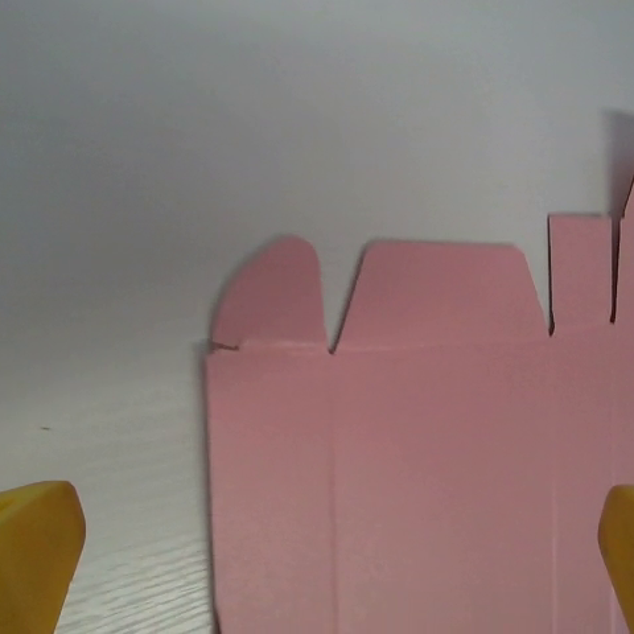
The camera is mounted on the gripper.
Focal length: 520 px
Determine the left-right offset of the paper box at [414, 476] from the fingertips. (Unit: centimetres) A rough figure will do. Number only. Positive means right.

2

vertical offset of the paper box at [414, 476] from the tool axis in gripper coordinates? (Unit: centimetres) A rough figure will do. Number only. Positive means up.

-6

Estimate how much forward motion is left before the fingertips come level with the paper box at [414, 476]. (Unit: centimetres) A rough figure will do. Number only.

7

